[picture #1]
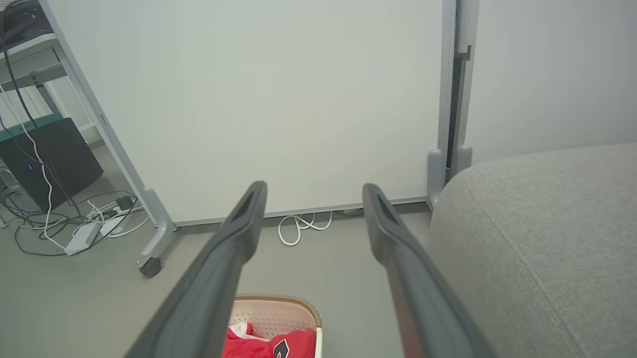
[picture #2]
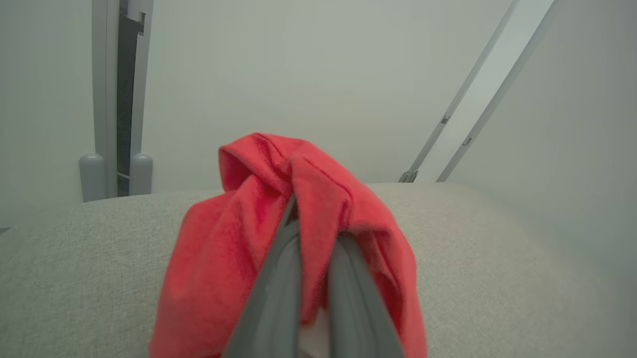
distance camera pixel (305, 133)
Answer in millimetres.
691 millimeters
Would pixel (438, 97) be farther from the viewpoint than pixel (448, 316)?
yes
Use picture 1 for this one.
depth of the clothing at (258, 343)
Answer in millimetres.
465 millimeters
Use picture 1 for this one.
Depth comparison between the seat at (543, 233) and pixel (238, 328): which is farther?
pixel (238, 328)
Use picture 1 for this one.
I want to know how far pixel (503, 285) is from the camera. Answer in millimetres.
254 millimeters
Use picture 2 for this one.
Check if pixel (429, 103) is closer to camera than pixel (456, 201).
no
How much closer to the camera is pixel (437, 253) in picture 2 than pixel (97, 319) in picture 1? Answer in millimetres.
366 millimeters
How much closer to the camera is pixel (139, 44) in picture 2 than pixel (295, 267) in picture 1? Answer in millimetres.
343 millimeters
